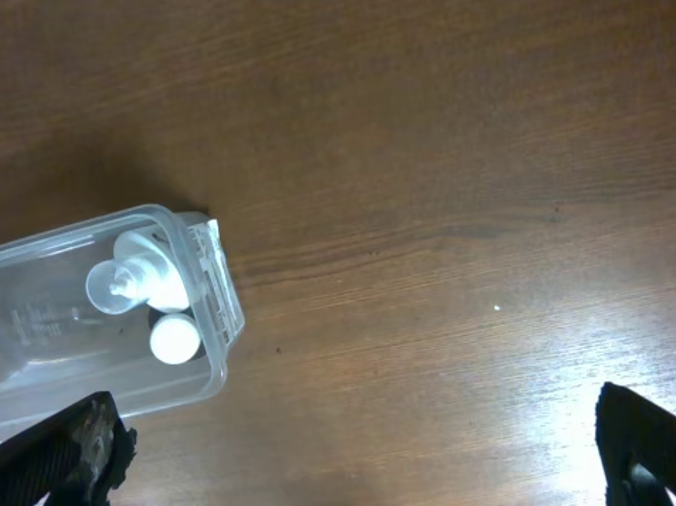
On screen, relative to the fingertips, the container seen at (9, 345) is higher.
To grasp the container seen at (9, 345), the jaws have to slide left.
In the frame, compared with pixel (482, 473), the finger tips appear higher.
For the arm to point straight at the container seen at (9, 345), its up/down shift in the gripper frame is 18.3 cm down.
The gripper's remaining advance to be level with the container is 27.0 cm.
